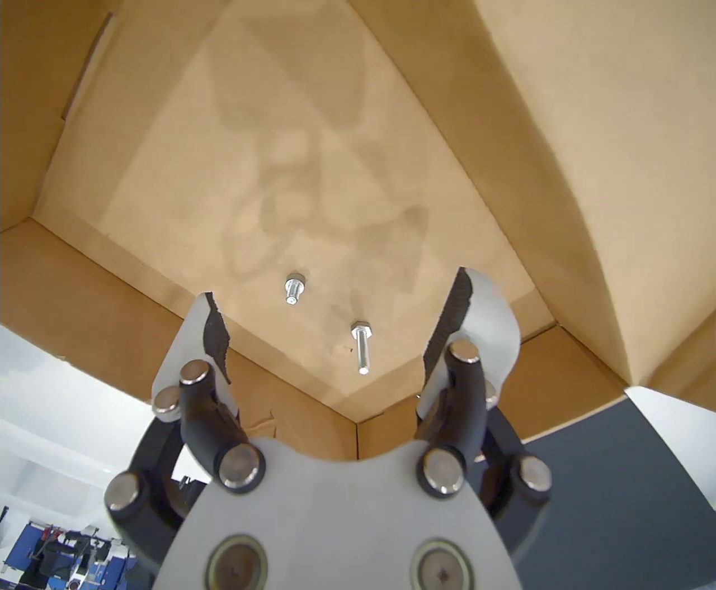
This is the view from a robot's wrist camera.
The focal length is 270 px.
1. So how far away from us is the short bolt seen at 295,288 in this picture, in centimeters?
16.9 cm
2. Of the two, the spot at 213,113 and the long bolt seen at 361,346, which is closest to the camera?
The spot at 213,113
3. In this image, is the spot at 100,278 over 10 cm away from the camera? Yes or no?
Yes
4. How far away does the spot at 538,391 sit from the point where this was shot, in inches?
7.1 in
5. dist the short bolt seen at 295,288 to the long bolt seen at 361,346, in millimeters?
63 mm
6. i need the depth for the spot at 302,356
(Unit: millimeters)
218 mm
